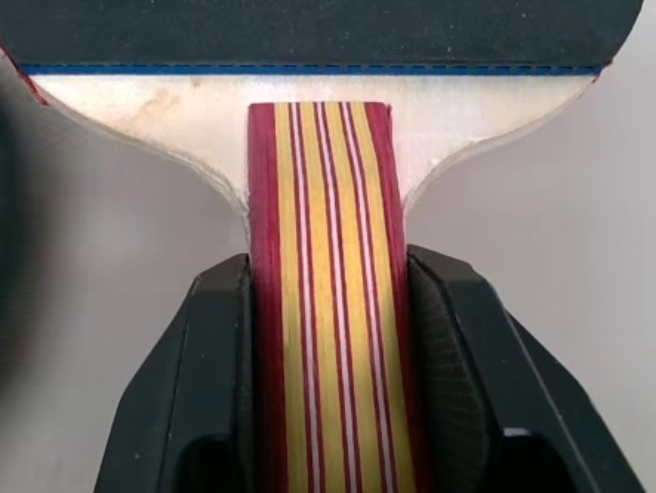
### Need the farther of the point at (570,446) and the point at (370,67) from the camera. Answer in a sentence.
It's the point at (370,67).

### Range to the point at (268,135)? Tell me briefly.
Depth: 0.100 meters.

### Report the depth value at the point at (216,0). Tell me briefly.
Approximately 0.112 meters.

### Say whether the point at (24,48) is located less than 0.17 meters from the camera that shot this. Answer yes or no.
Yes

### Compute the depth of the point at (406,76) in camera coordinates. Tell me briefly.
About 0.114 meters.

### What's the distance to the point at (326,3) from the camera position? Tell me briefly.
Maybe 0.115 meters.

